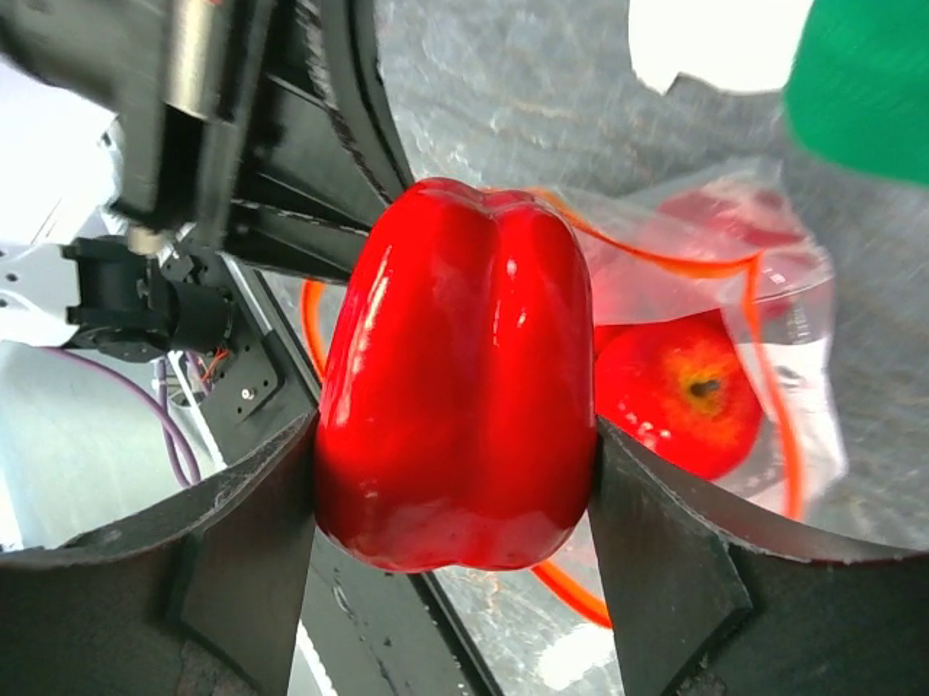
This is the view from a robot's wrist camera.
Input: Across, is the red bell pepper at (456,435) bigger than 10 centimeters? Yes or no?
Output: no
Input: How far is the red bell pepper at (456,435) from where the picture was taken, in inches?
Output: 4.6
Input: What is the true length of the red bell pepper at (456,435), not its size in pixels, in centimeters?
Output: 8.5
